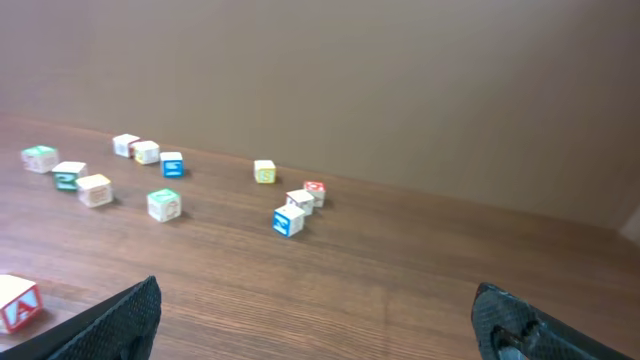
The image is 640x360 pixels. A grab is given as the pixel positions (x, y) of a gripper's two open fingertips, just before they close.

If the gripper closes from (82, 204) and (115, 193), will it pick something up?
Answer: Yes

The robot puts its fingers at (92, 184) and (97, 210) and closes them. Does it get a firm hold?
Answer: Yes

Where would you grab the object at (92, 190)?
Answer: [[68, 206], [112, 185]]

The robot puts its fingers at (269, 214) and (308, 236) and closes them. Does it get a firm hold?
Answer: Yes

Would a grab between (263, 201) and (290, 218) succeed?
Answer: No

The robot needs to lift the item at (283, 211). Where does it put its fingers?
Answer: [[266, 221], [309, 227]]

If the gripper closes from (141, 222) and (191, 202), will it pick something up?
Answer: Yes

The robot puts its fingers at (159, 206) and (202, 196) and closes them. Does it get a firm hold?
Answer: No

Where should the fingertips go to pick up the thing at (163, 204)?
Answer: [[141, 212], [187, 208]]

